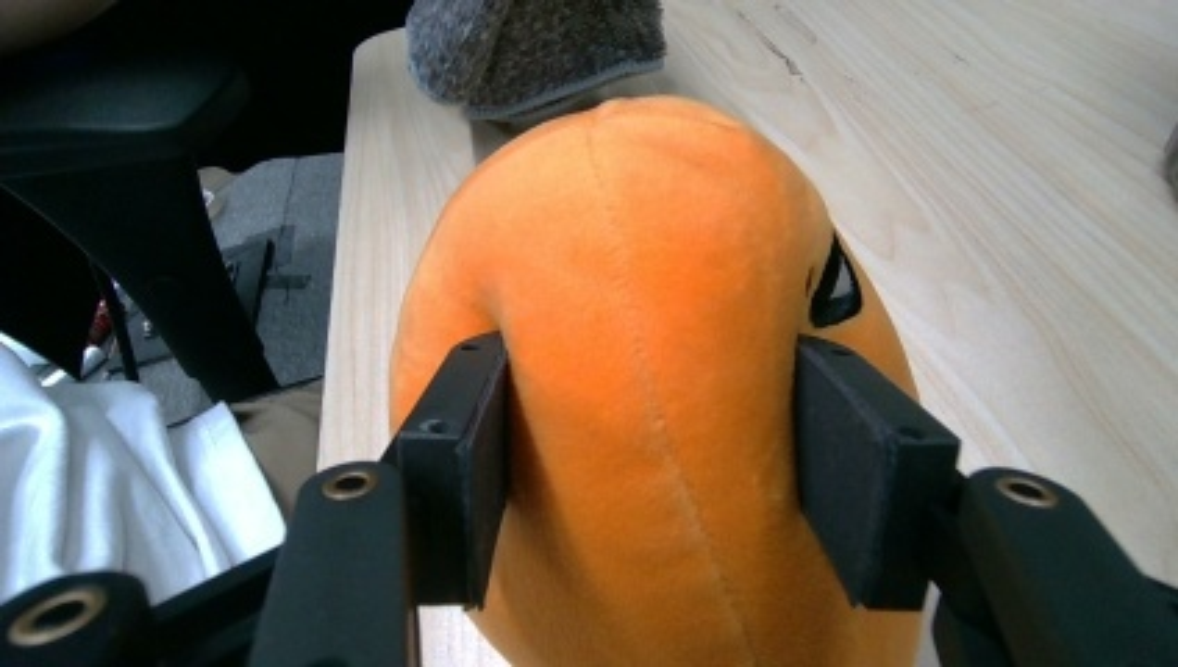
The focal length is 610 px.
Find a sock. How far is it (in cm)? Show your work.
Position in the image: (537, 48)
Edges: (409, 61), (662, 61)
Apparent size = 662 - 409 = 253 px
Physical size ≈ 12.7 cm
Depth = focal length × physical size / apparent size = 610 × 12.7 / 253 = 30.6 cm
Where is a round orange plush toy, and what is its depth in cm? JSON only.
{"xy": [654, 320], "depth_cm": 7.9}
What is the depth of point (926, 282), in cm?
23.5
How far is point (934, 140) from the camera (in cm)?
28.6
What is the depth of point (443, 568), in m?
0.071
